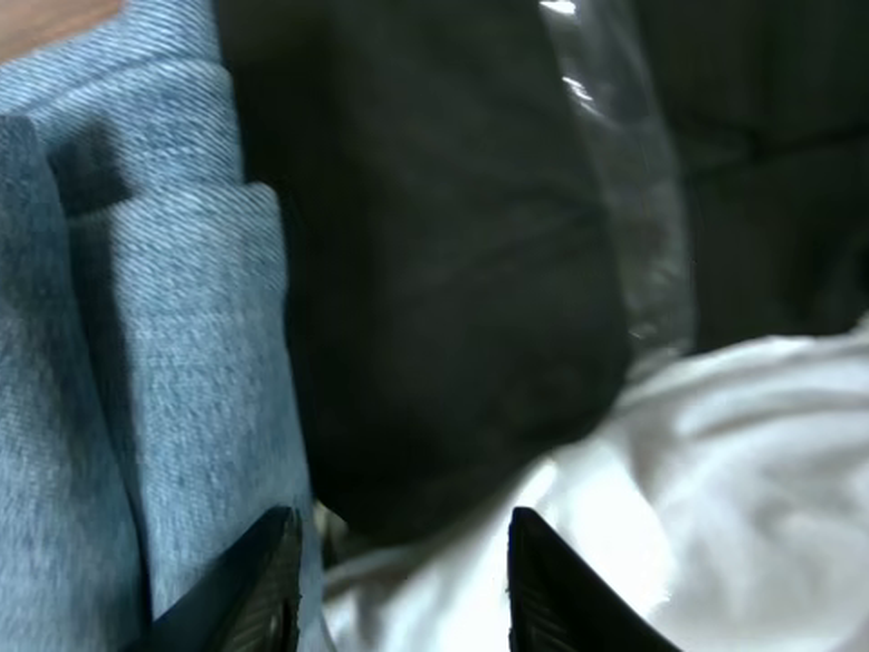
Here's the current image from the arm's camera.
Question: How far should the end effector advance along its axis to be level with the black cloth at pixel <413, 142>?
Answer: About 13.1 centimeters

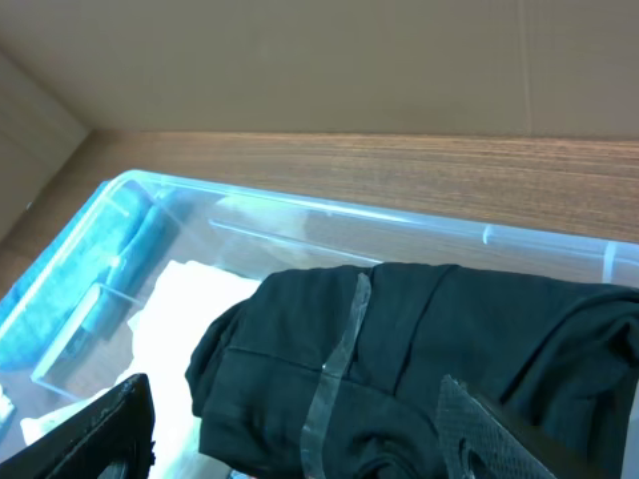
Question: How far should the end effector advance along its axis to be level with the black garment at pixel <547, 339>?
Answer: About 4.4 centimeters

